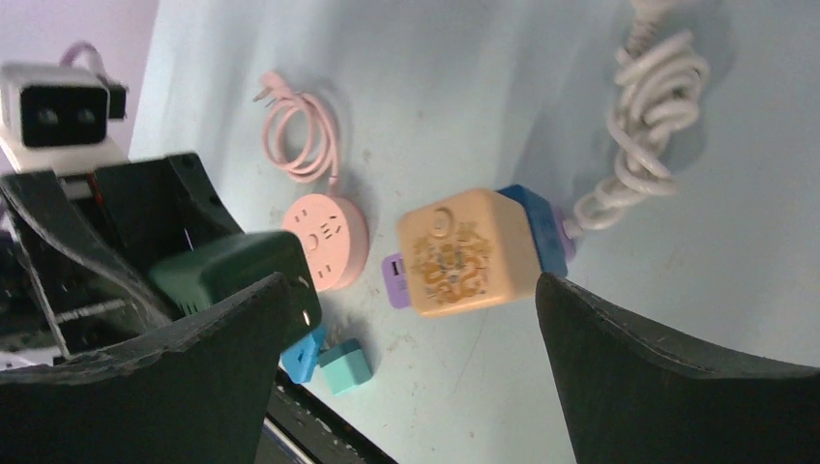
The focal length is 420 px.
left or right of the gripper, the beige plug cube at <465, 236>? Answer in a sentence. Measured against the claw, the beige plug cube at <465, 236> lies right.
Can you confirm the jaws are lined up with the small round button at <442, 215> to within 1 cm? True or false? false
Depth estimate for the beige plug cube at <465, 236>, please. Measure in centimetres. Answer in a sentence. From the lens, the beige plug cube at <465, 236> is about 20.0 cm away.
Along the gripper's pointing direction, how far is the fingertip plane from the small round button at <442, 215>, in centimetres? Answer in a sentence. Moving straight along its axis, the tool tip reaches the level of the small round button at <442, 215> after 5.7 cm.
